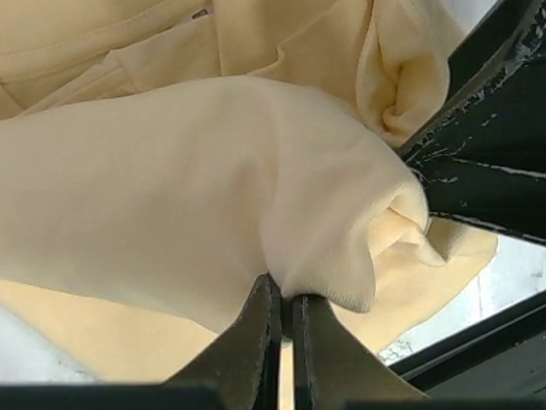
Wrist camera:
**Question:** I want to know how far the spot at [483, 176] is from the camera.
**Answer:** The camera sees the spot at [483, 176] at a depth of 17.3 centimetres.

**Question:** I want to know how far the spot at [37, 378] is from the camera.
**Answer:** The camera sees the spot at [37, 378] at a depth of 27.9 centimetres.

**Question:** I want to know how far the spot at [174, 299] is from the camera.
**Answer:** The camera sees the spot at [174, 299] at a depth of 17.0 centimetres.

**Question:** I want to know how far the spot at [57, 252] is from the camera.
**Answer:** The camera sees the spot at [57, 252] at a depth of 18.2 centimetres.

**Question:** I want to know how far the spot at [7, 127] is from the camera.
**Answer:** The camera sees the spot at [7, 127] at a depth of 19.0 centimetres.

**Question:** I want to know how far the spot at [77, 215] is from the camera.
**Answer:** The camera sees the spot at [77, 215] at a depth of 18.0 centimetres.

